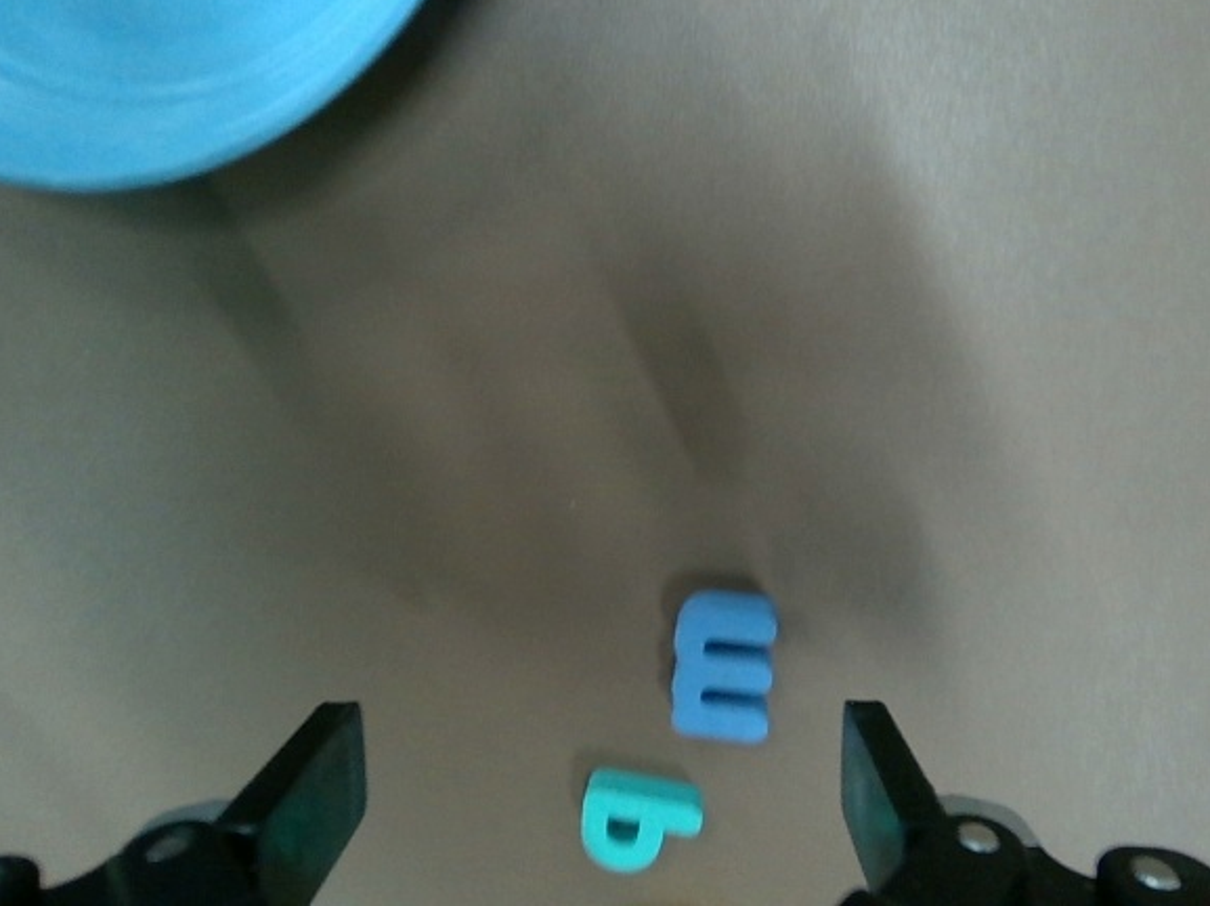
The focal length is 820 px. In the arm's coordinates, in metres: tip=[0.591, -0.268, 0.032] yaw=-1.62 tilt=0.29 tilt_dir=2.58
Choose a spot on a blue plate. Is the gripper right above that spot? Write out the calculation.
Blue plate: at (149, 49)
Where the gripper would land: (638, 607)
Gap right in the image ≈ -0.099 m
Gap up in the image ≈ 0.130 m
Image right, in the arm's axes = (cos(yaw), sin(yaw)) = (cos(-1.62), sin(-1.62)) = (-0.049, -0.999)
Image up, in the arm's axes = (-sin(yaw), cos(yaw)) = (0.999, -0.049)
Move = gap right × image right + gap up × image up = -0.099 × (-0.049, -0.999) + 0.130 × (0.999, -0.049) = (0.135, 0.093) m
New position = tip + move = (0.591, -0.268) + (0.135, 0.093) = (0.726, -0.175) m
Distance to move = √(0.135² + 0.093²) = 0.164 m
Lined up (within 0.02 m)? 0.164 ≥ 0.02, so no
